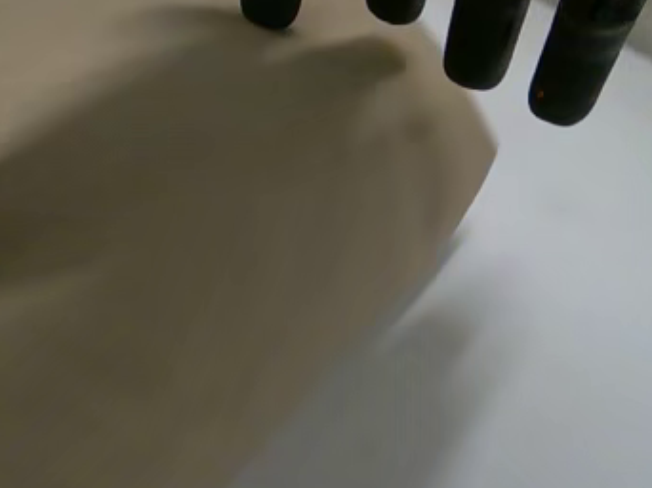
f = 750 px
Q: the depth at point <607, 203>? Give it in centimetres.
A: That's 33.0 centimetres.
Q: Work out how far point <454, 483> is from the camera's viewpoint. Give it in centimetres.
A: About 16.8 centimetres.
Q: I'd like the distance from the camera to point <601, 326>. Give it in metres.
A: Looks like 0.246 metres.
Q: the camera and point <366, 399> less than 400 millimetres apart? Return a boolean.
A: true
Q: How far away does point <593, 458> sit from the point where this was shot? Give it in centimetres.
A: About 19.3 centimetres.
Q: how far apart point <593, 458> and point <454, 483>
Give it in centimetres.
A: 4.5 centimetres or so.
